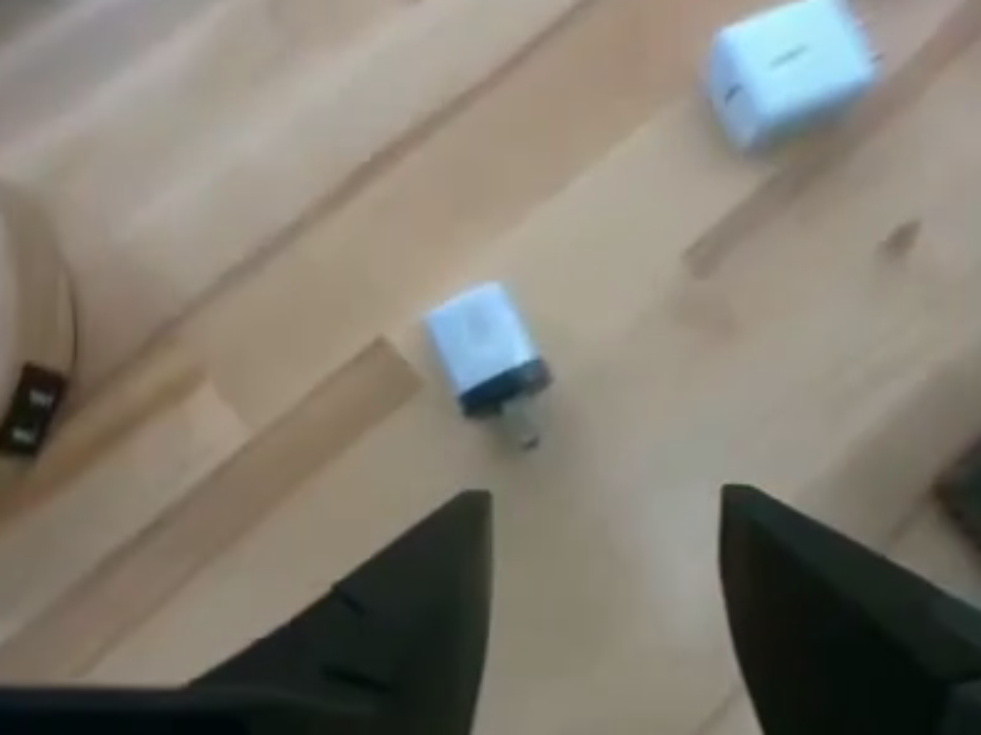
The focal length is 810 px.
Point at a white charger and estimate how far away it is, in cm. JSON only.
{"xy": [497, 371], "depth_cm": 23.5}
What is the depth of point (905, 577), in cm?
7.7
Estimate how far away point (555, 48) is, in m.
0.284
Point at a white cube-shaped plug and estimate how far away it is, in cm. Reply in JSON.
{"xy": [791, 70], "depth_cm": 25.8}
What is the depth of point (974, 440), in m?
0.272
